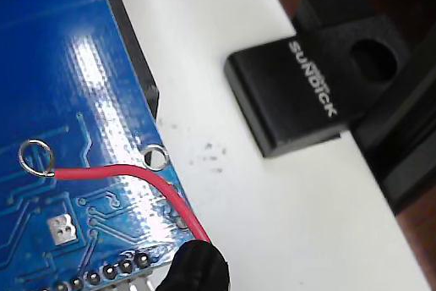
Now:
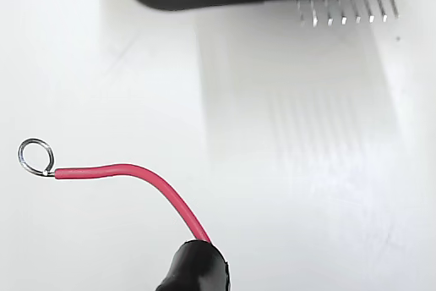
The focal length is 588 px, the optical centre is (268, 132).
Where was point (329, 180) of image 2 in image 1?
out of view
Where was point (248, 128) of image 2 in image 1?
out of view
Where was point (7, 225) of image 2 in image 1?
out of view
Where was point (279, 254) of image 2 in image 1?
out of view
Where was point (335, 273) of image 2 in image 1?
out of view
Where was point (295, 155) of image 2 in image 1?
out of view
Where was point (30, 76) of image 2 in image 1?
out of view
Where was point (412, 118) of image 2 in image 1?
out of view
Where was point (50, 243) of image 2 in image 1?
out of view
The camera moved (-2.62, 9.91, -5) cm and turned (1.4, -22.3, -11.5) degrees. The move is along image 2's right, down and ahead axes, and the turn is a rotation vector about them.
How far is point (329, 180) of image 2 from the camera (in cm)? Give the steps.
Same point in image 1: out of view, so can't triangulate
Estimated depth ≈ 24.2 cm
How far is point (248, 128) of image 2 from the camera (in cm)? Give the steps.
Same point in image 1: out of view, so can't triangulate
Estimated depth ≈ 25.2 cm
